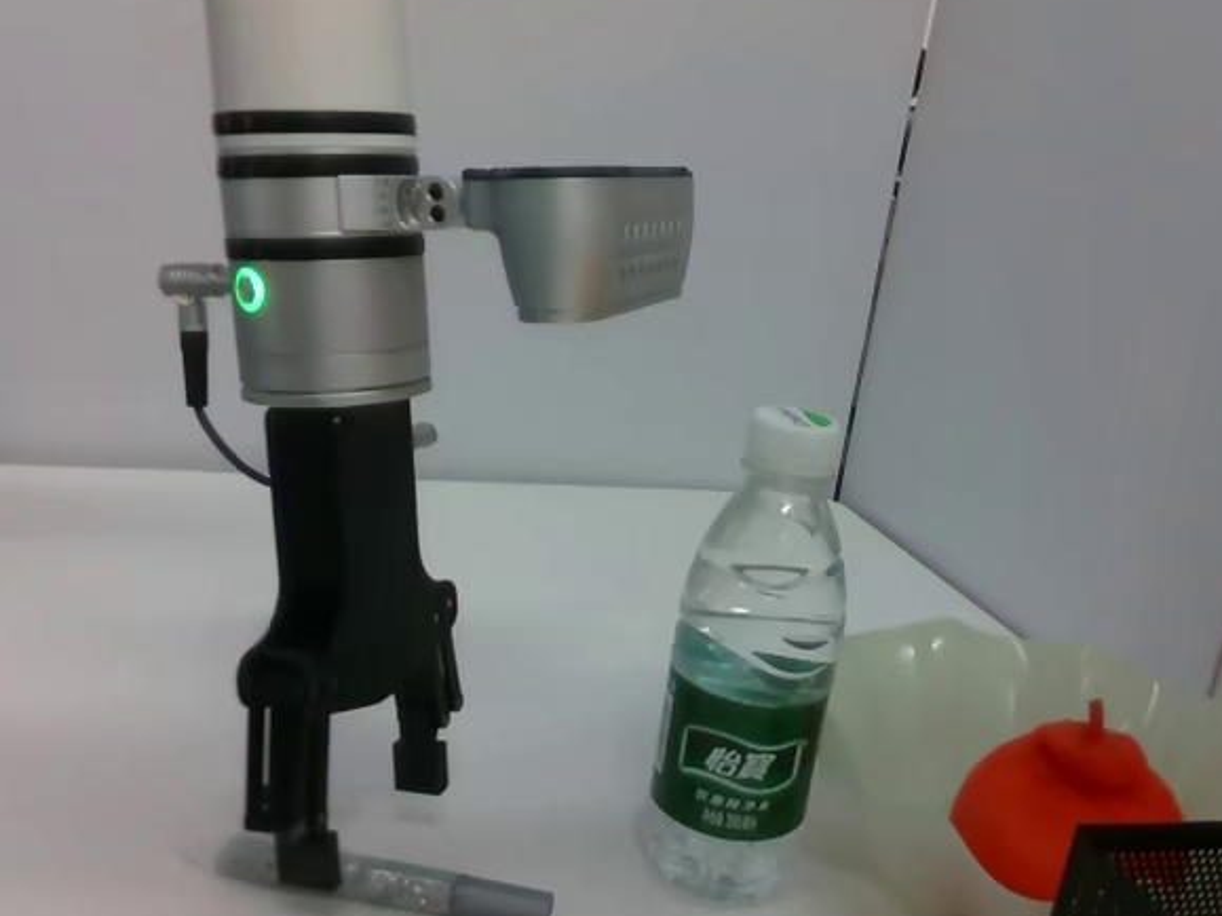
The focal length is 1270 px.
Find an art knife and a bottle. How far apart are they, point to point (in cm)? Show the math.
Art knife: at (391, 881), depth ≈ 43.0 cm
Bottle: at (741, 665), depth ≈ 43.8 cm
Gap in the image plane ≈ 13.7 cm
Depth gap = 43.8 - 43.0 = 0.8 cm
Distance = √(gap in the image plane² + depth gap²) = √(13.7² + 0.8²) = 13.7 cm
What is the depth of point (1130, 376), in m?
0.687
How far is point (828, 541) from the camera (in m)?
0.447
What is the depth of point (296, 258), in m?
0.349
